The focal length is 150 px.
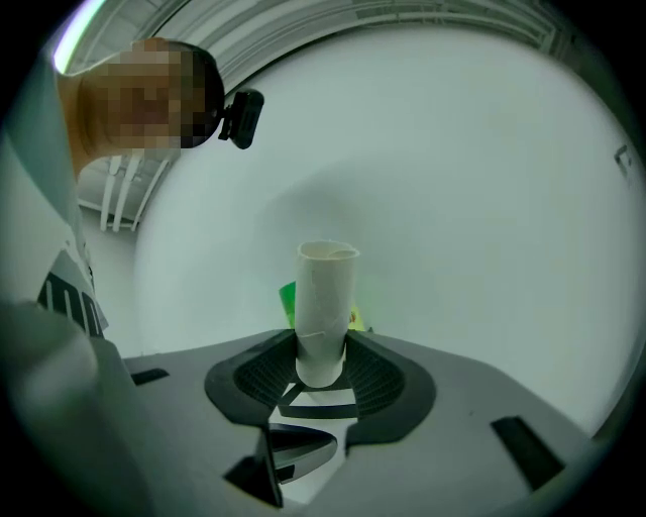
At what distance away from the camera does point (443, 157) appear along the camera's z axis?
204 millimetres

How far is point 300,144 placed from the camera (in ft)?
1.051

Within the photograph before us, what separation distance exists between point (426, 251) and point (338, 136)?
29.8 cm

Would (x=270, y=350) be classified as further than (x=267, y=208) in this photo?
No

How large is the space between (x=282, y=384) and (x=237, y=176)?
0.492m

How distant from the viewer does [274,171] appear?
13.06 inches

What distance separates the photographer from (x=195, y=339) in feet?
1.140

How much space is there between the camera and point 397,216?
8.68 inches

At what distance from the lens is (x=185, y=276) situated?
1.341 ft

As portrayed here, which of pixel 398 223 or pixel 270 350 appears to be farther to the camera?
pixel 398 223

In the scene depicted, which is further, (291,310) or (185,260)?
(185,260)

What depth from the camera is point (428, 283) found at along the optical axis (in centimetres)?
19.0

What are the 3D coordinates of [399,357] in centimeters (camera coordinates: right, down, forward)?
(3.8, 5.0, 6.1)

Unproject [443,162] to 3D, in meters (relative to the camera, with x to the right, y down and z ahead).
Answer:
(0.218, -0.168, 0.203)

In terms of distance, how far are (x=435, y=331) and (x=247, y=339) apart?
0.234 meters

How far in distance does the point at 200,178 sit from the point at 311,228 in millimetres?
607

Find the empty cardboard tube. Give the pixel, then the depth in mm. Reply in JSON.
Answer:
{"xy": [324, 309], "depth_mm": 90}

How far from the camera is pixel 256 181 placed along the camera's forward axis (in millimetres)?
347
